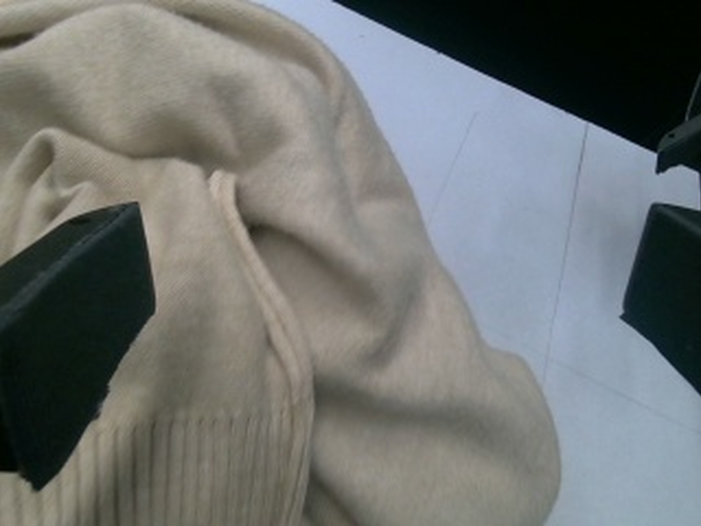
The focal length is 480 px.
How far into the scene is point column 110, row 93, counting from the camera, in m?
About 0.151m from the camera.
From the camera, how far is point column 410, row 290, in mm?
Around 148mm.
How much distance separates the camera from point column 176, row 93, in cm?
The depth is 14.8cm.
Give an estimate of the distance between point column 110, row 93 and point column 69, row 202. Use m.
Looks like 0.040m.
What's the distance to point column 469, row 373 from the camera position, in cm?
Roughly 15.0cm.
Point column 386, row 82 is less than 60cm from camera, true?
yes
